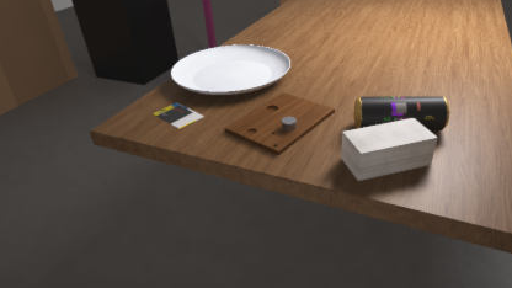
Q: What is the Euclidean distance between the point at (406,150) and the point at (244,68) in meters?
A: 0.45
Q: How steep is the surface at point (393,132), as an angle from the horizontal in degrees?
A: 0
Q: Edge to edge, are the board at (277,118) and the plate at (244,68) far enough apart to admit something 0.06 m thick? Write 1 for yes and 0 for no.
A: 0
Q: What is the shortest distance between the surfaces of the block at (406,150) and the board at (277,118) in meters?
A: 0.08
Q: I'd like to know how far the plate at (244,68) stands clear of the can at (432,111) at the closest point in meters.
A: 0.18
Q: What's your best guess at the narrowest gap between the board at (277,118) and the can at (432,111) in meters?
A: 0.04
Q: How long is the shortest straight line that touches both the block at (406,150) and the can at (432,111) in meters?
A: 0.02
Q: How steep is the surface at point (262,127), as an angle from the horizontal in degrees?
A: 1
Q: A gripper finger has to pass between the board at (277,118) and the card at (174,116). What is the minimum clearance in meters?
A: 0.07
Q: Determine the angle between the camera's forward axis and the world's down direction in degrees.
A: 56
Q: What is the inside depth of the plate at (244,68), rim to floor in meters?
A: 0.02
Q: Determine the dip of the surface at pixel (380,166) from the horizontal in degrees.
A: 90
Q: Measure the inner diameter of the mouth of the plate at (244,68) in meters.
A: 0.25
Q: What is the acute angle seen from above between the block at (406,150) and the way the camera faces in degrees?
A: 79
